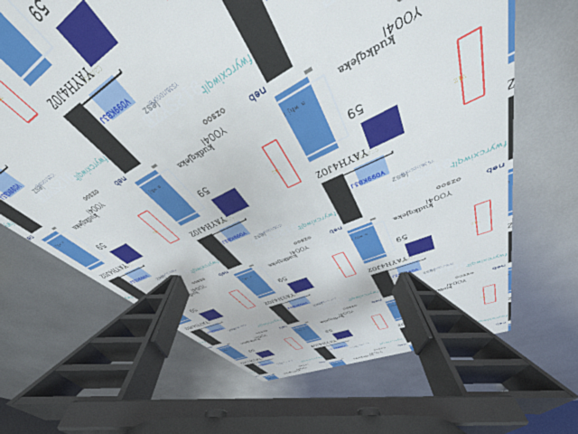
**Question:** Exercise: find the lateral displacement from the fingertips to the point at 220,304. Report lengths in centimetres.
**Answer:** 4.4 centimetres left

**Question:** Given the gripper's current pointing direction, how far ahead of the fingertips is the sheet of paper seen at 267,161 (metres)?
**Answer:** 0.025 metres

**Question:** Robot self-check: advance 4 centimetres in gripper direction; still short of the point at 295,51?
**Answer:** no

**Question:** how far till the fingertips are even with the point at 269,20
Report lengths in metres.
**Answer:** 0.025 metres

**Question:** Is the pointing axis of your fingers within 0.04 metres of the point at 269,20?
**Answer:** no

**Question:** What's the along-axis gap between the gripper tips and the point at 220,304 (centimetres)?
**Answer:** 2.4 centimetres

